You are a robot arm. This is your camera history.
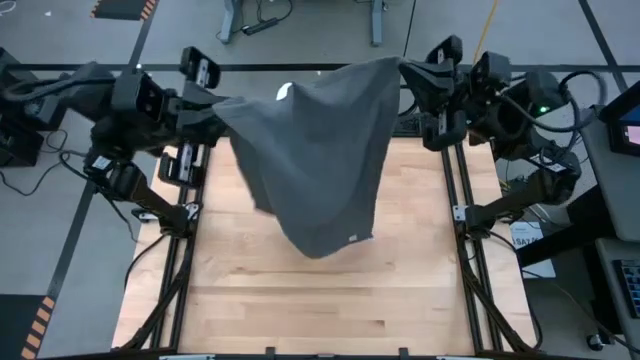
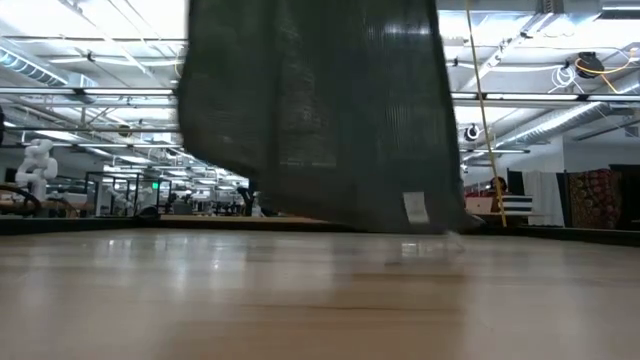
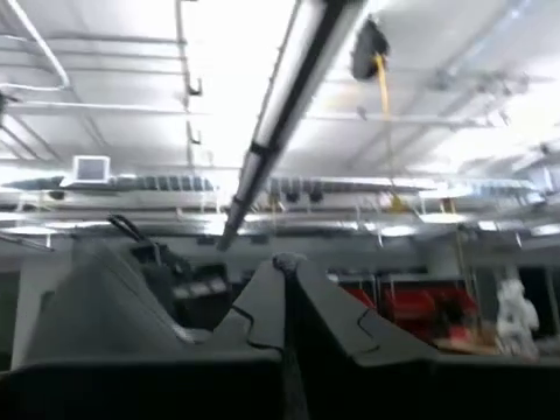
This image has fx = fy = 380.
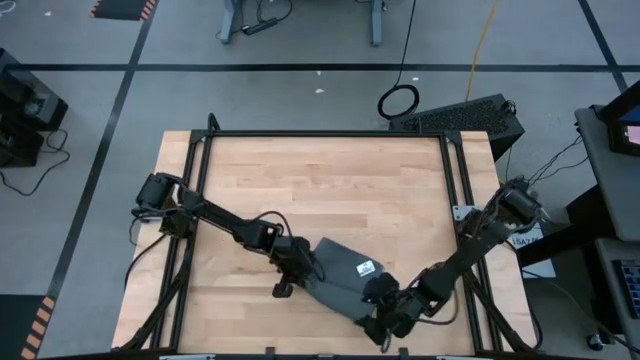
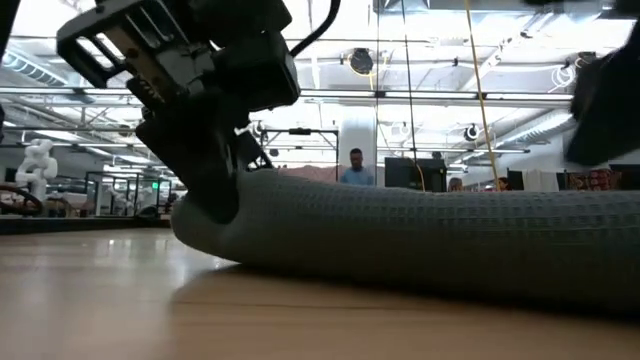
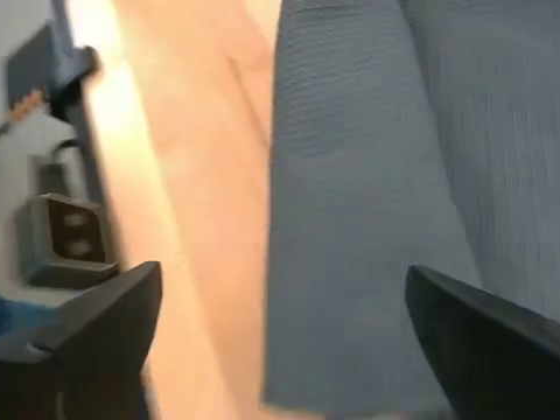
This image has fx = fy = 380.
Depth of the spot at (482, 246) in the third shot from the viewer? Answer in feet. 16.6 ft.
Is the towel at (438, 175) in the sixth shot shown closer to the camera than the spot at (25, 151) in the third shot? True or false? True.
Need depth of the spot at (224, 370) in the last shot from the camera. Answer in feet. 0.6 ft.
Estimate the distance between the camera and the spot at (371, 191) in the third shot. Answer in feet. 15.4 ft.
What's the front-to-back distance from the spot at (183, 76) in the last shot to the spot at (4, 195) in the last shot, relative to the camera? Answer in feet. 4.5 ft.
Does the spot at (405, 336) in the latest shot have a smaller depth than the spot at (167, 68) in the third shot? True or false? True.
